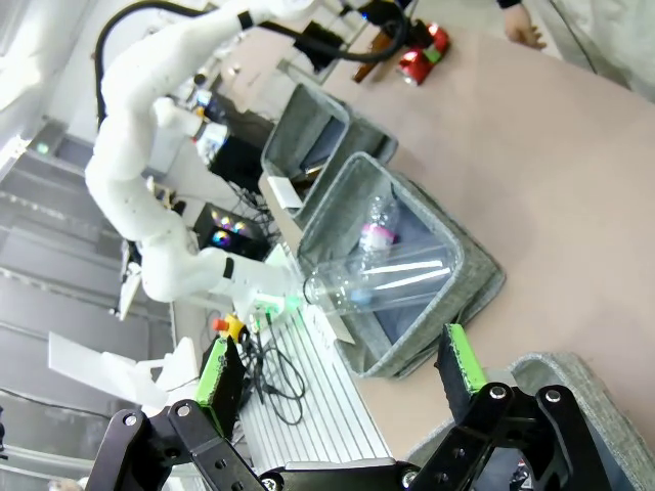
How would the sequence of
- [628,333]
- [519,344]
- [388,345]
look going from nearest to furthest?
[628,333], [519,344], [388,345]

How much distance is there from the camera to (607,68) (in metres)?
0.38

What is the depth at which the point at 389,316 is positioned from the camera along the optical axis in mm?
614

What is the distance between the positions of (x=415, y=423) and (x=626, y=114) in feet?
1.74

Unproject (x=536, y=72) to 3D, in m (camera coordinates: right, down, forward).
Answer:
(0.352, -0.301, 0.487)

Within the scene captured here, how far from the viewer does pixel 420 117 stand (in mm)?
725

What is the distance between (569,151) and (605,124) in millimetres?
69

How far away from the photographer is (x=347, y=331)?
601 mm

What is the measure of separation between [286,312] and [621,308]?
2.461 feet

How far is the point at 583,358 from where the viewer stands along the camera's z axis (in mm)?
331

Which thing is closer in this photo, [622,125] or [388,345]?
[622,125]

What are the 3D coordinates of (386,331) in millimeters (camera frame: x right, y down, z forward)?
(108, 126, 606)

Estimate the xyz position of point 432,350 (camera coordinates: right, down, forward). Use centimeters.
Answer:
(16.1, 13.7, 51.5)

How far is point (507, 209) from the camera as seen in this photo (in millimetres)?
490

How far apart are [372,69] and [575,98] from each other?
61.6 cm

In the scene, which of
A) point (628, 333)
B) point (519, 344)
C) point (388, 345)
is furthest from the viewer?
point (388, 345)

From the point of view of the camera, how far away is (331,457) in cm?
62.1

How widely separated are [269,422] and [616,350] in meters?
0.75

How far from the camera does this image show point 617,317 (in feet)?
1.02

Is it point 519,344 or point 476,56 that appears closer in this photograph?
point 519,344

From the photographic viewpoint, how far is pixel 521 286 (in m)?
0.44

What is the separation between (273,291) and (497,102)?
2.170 ft
